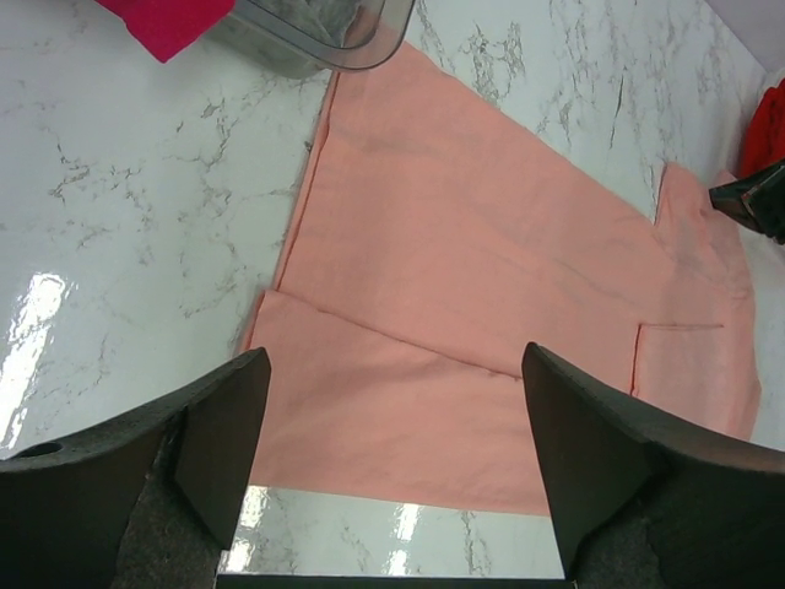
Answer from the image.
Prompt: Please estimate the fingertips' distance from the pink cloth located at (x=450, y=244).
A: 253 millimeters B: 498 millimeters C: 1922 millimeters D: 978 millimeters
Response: A

